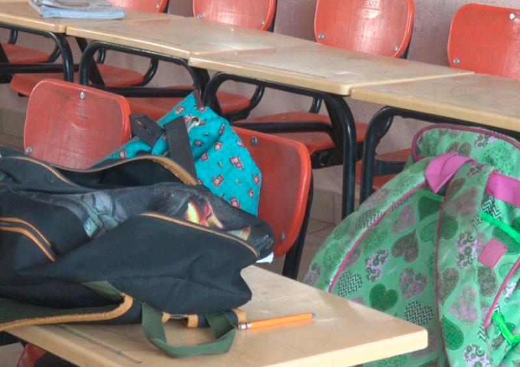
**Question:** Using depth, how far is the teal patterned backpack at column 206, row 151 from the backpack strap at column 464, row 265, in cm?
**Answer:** I'd say 60.2cm.

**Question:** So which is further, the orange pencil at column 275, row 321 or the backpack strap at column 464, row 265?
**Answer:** The backpack strap is the farther one.

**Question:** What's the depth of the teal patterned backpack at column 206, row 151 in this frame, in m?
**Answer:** Approximately 2.731m.

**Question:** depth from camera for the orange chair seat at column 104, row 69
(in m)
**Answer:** It's 5.085m away.

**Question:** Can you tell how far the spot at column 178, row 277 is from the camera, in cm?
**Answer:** About 197.8cm from the camera.

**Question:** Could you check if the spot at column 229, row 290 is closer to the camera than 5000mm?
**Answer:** Yes.

